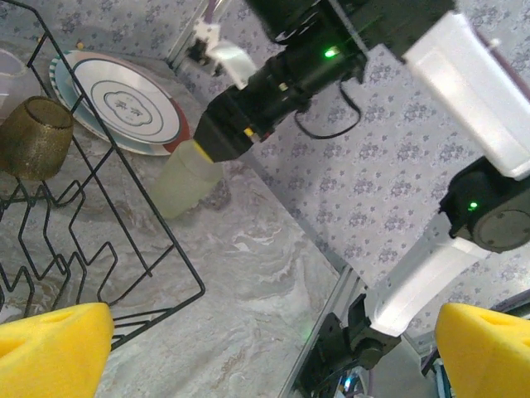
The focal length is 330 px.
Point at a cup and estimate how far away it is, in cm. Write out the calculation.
Location: (37, 132)
Edge pixels: (36, 97), (36, 179)
Size in pixels = 179 - 97 = 82 px
True size ≈ 9.4 cm
Distance = focal length × true size / size in pixels = 330 × 9.4 / 82 = 37.8 cm
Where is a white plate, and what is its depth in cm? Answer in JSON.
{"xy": [127, 101], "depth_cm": 60.2}
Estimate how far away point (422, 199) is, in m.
0.74
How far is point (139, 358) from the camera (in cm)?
36.9
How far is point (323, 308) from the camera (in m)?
0.67
